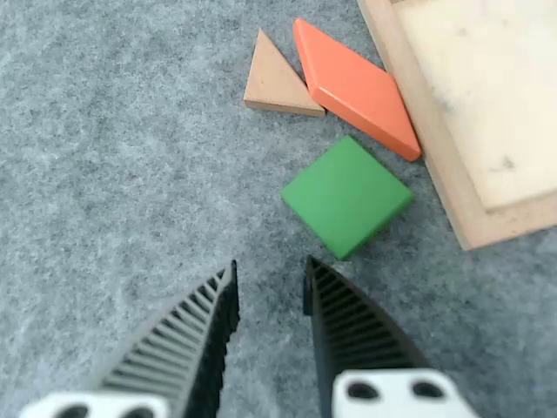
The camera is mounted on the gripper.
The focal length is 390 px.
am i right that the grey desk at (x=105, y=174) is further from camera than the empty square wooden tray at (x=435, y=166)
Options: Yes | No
Yes
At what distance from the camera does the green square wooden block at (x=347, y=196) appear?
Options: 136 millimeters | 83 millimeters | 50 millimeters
136 millimeters
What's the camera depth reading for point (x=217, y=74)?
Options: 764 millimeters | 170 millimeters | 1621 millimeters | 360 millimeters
170 millimeters
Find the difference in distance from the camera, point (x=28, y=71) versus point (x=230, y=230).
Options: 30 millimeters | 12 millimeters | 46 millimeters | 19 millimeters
30 millimeters
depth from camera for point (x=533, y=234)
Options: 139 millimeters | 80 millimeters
139 millimeters
